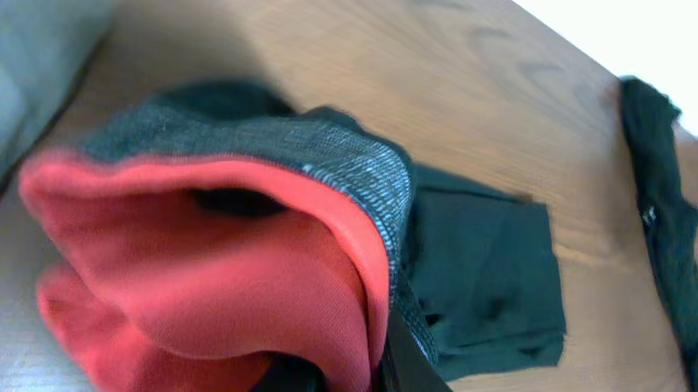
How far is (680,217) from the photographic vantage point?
601mm

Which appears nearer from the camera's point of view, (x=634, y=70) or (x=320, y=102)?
(x=320, y=102)

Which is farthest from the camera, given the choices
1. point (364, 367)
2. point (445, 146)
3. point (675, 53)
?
point (675, 53)

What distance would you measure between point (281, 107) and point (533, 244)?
0.29m

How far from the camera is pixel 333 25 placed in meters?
0.30

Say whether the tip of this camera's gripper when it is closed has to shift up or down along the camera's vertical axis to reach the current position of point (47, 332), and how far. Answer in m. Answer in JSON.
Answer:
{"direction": "down", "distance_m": 0.033}

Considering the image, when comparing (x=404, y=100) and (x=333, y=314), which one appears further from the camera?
(x=404, y=100)

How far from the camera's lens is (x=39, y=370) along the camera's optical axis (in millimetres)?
169

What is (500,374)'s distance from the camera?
341 millimetres

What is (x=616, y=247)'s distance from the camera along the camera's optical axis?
20.54 inches

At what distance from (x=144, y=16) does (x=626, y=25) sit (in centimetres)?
62.2

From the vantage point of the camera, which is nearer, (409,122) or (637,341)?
(409,122)

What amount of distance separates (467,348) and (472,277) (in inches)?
2.35

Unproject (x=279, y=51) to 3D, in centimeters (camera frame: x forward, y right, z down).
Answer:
(27.0, -5.5, -11.1)

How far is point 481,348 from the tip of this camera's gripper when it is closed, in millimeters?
259

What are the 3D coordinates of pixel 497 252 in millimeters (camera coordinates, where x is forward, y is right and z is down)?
(340, 140, 53)

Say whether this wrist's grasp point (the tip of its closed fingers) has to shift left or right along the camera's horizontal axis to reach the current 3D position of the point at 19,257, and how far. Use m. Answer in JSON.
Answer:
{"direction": "left", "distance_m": 0.162}

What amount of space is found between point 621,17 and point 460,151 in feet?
1.20

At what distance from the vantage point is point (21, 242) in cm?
17.3

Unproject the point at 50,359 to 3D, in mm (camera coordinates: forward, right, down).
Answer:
(172, -148, 80)

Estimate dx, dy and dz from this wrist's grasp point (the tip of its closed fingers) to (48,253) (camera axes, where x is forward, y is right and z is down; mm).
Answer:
(83, -153, -5)

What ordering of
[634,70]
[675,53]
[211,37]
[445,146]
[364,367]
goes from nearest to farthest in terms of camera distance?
[364,367] → [211,37] → [445,146] → [675,53] → [634,70]

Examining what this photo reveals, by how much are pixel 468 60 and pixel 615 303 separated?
1.303 feet

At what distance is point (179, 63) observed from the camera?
0.23 m

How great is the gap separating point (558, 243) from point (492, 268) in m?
0.17

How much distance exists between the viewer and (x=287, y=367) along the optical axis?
0.06 metres

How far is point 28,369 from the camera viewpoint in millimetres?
167
